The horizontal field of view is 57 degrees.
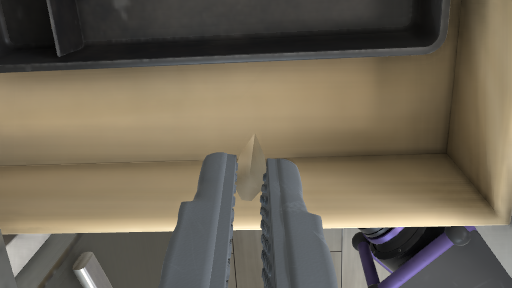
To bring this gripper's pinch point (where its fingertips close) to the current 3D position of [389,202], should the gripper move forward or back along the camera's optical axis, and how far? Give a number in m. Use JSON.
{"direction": "forward", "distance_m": 0.173}

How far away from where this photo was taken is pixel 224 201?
0.132 m

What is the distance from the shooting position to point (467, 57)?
36.2 centimetres

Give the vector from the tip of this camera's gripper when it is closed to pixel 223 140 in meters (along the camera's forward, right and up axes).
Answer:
(0.257, -0.027, 0.015)

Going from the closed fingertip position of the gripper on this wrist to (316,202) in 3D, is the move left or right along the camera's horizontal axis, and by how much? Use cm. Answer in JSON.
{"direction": "right", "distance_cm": 4.7}

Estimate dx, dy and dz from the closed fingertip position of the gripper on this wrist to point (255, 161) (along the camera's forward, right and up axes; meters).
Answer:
(-0.004, 0.002, 0.006)

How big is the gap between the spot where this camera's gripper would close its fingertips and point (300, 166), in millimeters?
244

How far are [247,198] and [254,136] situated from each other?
24 mm

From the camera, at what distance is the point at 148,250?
24.70 inches

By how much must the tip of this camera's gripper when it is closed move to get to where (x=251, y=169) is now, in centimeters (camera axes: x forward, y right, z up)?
(-0.2, 0.1, 0.3)

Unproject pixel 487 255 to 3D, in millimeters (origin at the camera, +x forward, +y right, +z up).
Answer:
(639, 313, -151)

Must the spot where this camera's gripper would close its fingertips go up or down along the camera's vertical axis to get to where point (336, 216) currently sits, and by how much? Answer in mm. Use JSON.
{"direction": "down", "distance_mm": 39}

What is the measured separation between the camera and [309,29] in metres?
0.382

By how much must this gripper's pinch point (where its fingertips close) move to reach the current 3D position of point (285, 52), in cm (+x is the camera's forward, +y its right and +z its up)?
(17.6, 2.4, 7.8)

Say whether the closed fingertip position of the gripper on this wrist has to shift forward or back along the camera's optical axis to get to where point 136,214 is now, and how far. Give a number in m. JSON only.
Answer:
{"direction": "forward", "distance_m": 0.177}

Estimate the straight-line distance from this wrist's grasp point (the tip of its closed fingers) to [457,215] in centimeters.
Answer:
21.3

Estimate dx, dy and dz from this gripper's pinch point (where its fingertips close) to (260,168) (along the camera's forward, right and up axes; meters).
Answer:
(-0.005, 0.004, 0.003)

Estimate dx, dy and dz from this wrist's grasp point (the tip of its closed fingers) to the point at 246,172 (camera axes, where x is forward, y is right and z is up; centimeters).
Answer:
(-0.2, -0.1, 0.2)
